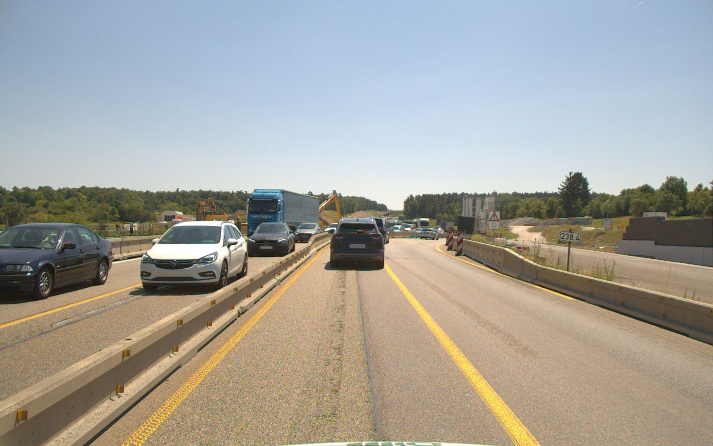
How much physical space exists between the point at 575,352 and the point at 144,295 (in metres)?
8.69

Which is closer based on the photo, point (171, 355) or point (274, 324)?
point (171, 355)

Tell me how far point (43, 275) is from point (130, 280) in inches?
156

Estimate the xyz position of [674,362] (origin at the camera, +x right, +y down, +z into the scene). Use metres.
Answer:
(3.60, 1.57, 6.91)

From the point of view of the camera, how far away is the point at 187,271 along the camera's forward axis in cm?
1287

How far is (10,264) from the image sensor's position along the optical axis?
1129 centimetres

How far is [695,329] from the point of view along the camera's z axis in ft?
29.2

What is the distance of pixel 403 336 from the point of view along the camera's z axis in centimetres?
797

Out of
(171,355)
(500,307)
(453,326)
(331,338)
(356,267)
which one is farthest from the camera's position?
(356,267)

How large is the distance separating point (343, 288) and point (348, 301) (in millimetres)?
2231

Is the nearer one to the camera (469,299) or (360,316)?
(360,316)

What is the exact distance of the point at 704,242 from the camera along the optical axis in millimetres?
66617

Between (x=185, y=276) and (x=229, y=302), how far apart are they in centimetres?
425

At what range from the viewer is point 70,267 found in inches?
494

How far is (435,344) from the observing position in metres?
7.57

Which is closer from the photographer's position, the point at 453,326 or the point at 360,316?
the point at 453,326

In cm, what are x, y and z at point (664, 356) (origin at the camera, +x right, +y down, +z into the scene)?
(364, 158, 722)

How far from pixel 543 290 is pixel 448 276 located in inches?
136

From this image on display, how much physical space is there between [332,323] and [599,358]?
3803 millimetres

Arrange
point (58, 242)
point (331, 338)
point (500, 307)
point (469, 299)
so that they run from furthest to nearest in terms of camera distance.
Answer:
point (58, 242) > point (469, 299) > point (500, 307) > point (331, 338)

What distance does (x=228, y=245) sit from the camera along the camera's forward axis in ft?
46.2

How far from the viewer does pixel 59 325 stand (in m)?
8.79

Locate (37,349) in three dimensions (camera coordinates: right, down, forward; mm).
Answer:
(-3879, 1479, 7152)
